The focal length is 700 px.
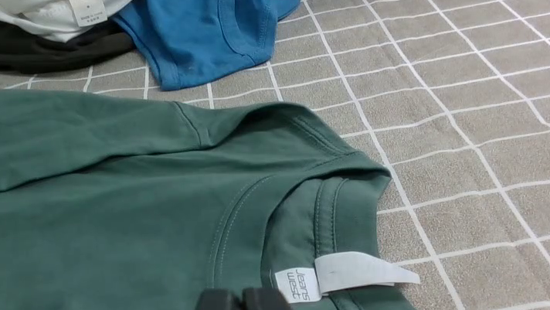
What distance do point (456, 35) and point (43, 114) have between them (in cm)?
31.1

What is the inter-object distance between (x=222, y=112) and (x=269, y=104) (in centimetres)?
3.7

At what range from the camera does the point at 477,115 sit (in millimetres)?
451

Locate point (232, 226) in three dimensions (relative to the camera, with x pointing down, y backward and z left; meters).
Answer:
(0.039, -0.380, 0.023)

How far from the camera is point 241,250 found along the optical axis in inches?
14.52

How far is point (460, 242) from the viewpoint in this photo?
362 mm

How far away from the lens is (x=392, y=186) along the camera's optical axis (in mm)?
402

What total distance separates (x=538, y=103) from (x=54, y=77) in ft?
1.208

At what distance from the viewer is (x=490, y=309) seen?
324 mm

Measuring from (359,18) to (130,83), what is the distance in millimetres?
195

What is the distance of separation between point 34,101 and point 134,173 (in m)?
0.122

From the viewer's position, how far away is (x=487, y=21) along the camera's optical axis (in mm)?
556

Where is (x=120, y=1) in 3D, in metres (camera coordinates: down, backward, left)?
(-0.128, -0.577, 0.129)

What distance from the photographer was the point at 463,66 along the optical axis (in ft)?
1.656

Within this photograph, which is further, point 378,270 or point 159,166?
point 159,166

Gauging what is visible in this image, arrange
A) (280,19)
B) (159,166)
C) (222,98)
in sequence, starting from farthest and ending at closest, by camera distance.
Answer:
1. (280,19)
2. (222,98)
3. (159,166)

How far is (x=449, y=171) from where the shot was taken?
0.410 meters

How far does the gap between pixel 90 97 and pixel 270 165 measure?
163mm

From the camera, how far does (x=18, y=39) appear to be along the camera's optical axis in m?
0.582

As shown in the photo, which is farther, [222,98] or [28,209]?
[222,98]

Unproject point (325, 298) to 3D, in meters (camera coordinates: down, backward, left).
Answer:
(0.069, -0.336, -0.024)

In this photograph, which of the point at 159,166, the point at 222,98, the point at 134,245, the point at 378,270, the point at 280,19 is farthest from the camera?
the point at 280,19

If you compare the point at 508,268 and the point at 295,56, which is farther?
the point at 295,56
